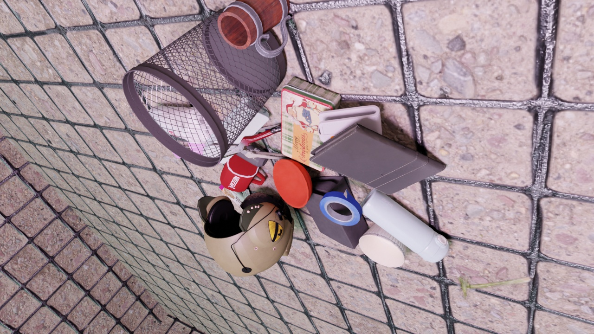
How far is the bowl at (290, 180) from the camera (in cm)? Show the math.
Opposite edges: (292, 159), (292, 207)
True size parallel to the image plane ~ 11.1 cm
Size in pixels = 207 - 159 = 48 px
Focal length ~ 430 px
Distance = focal length * true size / size in pixels = 430 * 11.1 / 48 = 99.4 cm
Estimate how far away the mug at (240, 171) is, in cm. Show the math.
Opposite edges: (220, 177), (266, 177)
True size parallel to the image plane ~ 12.4 cm
Size in pixels = 266 - 220 = 46 px
Distance = focal length * true size / size in pixels = 430 * 12.4 / 46 = 115.9 cm
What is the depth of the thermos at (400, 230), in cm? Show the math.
Opposite edges: (365, 198), (445, 256)
True size parallel to the image plane ~ 21.8 cm
Size in pixels = sqrt((445 - 365)**2 + (256 - 198)**2) = 99 px
Distance = focal length * true size / size in pixels = 430 * 21.8 / 99 = 94.7 cm
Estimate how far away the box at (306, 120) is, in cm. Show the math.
Opposite edges: (311, 83), (311, 168)
True size parallel to the image plane ~ 17.9 cm
Size in pixels = 168 - 83 = 85 px
Distance = focal length * true size / size in pixels = 430 * 17.9 / 85 = 90.6 cm
